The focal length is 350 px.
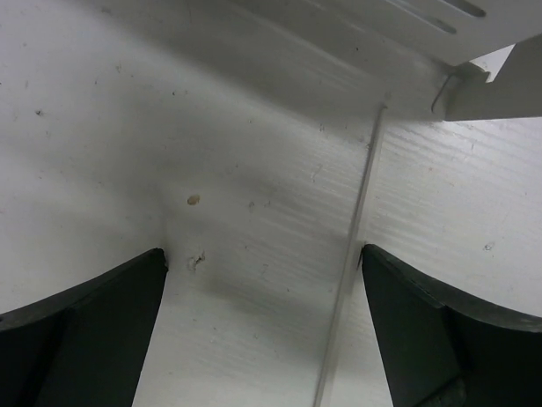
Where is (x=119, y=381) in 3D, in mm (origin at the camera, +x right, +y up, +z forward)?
(-46, -54, 103)

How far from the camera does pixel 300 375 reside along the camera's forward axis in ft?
0.544

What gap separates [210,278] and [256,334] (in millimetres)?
35

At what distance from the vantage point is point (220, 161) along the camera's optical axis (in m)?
0.144

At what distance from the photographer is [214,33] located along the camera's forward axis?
0.435 ft

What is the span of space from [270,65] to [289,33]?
0.014m

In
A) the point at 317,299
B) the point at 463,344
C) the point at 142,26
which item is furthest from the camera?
the point at 317,299

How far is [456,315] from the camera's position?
0.240ft

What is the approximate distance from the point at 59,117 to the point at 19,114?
0.053 ft

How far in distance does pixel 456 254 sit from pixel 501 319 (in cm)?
8.8

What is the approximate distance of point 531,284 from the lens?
15.2 centimetres

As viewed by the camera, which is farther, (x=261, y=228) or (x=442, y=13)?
(x=261, y=228)

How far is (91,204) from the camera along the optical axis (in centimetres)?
14.9

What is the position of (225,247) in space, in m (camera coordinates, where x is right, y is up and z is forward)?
(-0.020, -0.019, 0.152)

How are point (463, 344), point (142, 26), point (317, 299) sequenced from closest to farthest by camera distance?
point (463, 344) < point (142, 26) < point (317, 299)

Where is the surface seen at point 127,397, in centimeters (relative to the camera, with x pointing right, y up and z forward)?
(-4.6, -6.2, 10.9)

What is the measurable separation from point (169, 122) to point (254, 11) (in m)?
0.053

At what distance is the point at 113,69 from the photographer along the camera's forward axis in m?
0.137

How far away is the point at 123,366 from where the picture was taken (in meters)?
0.107

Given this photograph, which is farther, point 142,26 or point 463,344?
point 142,26

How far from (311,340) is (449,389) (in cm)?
9.4

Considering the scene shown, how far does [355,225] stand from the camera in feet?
0.487
